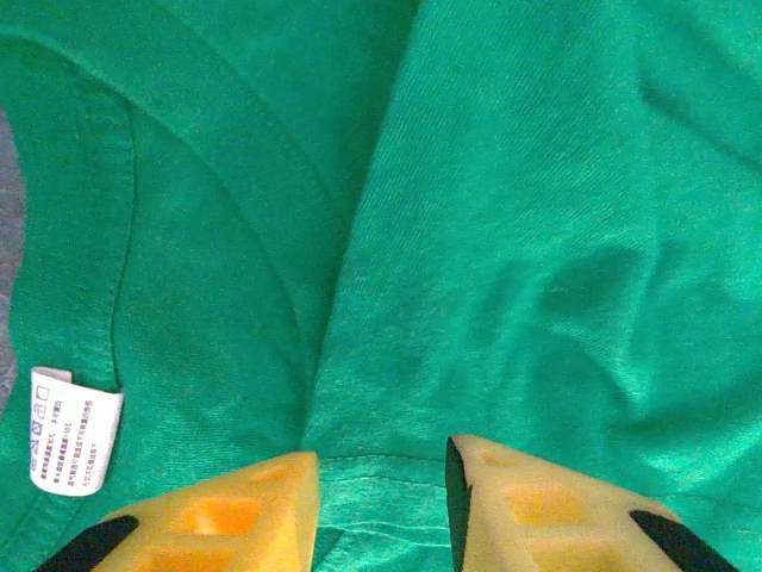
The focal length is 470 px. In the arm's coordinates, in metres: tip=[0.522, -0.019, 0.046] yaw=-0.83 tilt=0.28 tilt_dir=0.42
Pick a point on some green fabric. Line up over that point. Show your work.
Green fabric: at (358, 232)
Where the gripper would land: (374, 417)
Error right in the image ~ -0.003 m
Error up in the image ~ 0.044 m
Image right, in the arm's axes = (cos(yaw), sin(yaw)) = (cos(-0.83), sin(-0.83)) = (0.675, -0.738)
Image up, in the arm's axes = (-sin(yaw), cos(yaw)) = (0.738, 0.675)
Move = error right * image right + error up * image up = -0.003 * (0.675, -0.738) + 0.044 * (0.738, 0.675) = (0.030, 0.032) m
New position = tip + move = (0.522, -0.019) + (0.030, 0.032) = (0.552, 0.013) m
Length of the move = sqrt(0.030**2 + 0.032**2) = 0.044 m
Lined up already (within 0.02 m)? 0.044 >= 0.02, so no
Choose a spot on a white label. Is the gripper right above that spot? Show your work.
White label: at (75, 420)
Where the gripper would land: (374, 417)
Error right in the image ~ -0.074 m
Error up in the image ~ 0.000 m
Image right, in the arm's axes = (cos(yaw), sin(yaw)) = (cos(-0.83), sin(-0.83)) = (0.675, -0.738)
Image up, in the arm's axes = (-sin(yaw), cos(yaw)) = (0.738, 0.675)
Move = error right * image right + error up * image up = -0.074 * (0.675, -0.738) + 0.000 * (0.738, 0.675) = (-0.050, 0.055) m
New position = tip + move = (0.522, -0.019) + (-0.050, 0.055) = (0.472, 0.036) m
Length of the move = sqrt((-0.050)**2 + 0.055**2) = 0.074 m
Lined up (within 0.02 m)? 0.074 >= 0.02, so no
